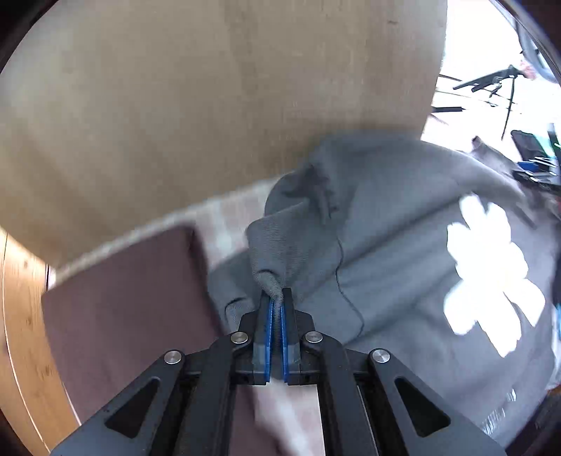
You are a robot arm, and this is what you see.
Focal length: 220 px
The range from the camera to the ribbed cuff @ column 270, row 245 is 5.7 inches.
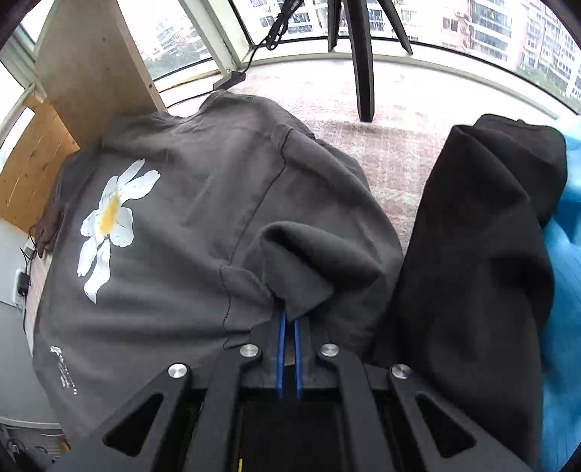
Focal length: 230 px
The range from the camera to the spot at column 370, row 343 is 4.6 inches.
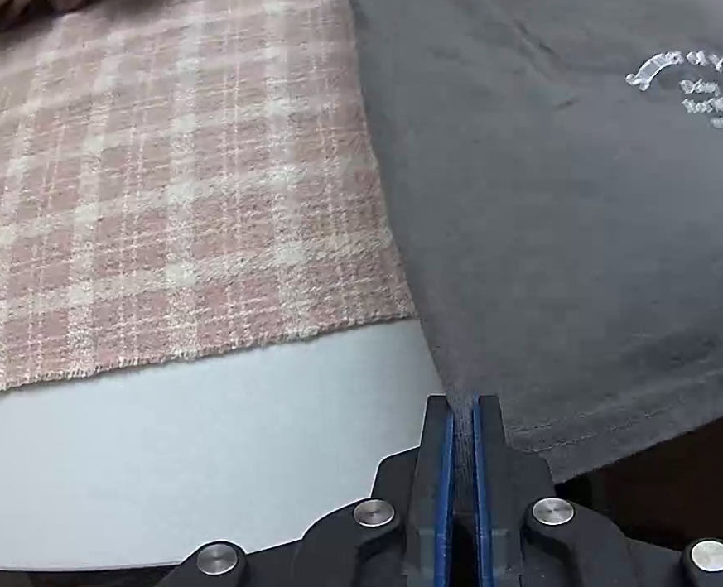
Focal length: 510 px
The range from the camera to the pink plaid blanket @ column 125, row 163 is 8.5 inches.
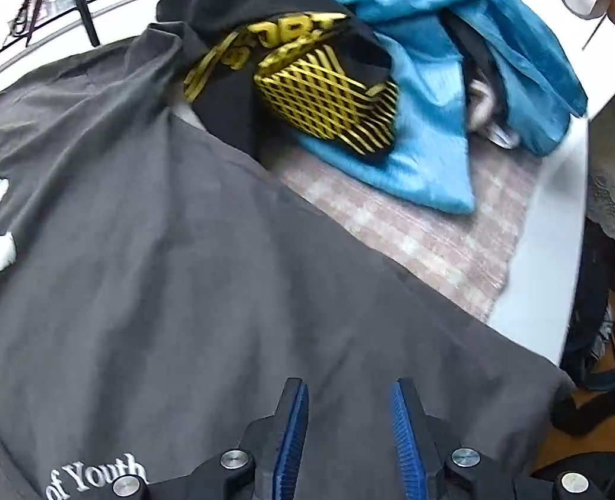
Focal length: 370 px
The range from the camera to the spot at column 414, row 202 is 10.5 inches.
